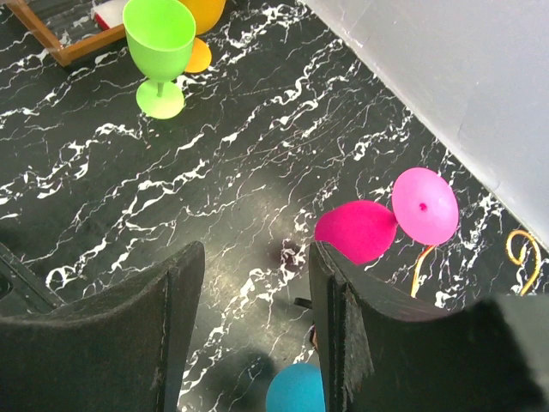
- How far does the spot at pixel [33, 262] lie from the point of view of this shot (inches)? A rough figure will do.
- 17 in
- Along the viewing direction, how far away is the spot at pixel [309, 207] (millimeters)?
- 586 mm
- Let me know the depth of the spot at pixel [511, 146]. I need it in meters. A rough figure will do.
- 0.67 m
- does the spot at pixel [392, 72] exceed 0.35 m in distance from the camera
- Yes
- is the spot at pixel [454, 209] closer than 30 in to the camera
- Yes
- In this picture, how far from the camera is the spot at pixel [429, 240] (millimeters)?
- 304 mm
